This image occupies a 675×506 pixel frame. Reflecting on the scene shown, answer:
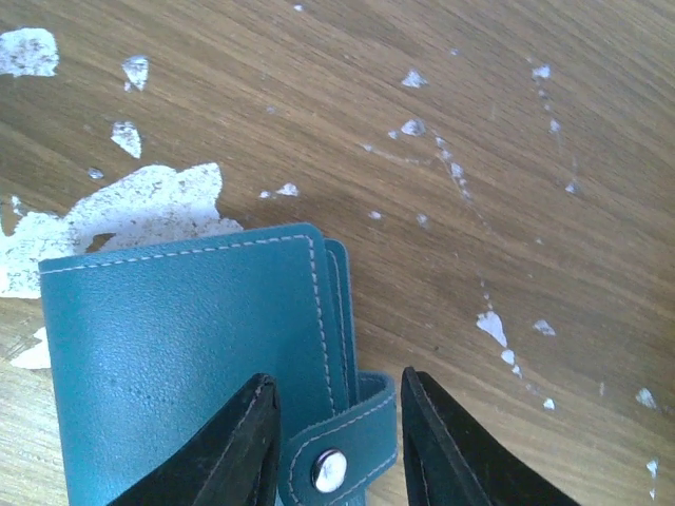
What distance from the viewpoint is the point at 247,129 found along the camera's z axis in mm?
121

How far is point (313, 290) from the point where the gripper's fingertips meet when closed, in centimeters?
2.6

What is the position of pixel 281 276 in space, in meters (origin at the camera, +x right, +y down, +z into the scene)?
(-0.014, 0.005, 0.100)

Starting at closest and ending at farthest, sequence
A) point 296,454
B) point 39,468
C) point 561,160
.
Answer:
1. point 296,454
2. point 39,468
3. point 561,160

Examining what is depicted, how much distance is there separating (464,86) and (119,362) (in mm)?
126

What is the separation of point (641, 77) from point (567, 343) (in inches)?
3.79

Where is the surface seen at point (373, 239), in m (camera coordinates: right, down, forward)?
(0.011, -0.005, 0.129)

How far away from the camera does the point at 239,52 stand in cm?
12.0

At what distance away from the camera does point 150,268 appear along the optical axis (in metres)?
0.097

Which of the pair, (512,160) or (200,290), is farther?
(512,160)

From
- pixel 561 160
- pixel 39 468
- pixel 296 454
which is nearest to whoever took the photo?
pixel 296 454

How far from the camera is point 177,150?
118 millimetres

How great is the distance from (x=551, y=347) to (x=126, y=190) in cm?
14.4

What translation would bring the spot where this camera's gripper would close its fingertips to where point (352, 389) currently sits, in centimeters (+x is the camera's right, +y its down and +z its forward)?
(0.3, 0.3, 1.3)

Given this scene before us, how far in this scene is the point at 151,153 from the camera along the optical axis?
117 mm

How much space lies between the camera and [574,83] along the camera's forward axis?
5.45 inches

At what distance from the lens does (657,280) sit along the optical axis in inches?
5.76

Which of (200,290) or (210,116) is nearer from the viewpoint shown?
(200,290)

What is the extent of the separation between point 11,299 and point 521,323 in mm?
154

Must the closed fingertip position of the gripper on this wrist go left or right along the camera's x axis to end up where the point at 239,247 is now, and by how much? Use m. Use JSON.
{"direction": "left", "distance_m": 0.024}

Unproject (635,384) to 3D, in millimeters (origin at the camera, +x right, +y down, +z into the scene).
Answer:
(106, 46, 146)

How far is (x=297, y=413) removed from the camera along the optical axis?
100 mm

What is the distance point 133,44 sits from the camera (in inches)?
4.55

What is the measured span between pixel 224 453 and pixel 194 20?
115 mm

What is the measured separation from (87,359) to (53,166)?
5.6 centimetres

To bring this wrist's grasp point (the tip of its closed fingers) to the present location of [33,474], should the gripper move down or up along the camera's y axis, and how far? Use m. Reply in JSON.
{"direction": "down", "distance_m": 0.029}
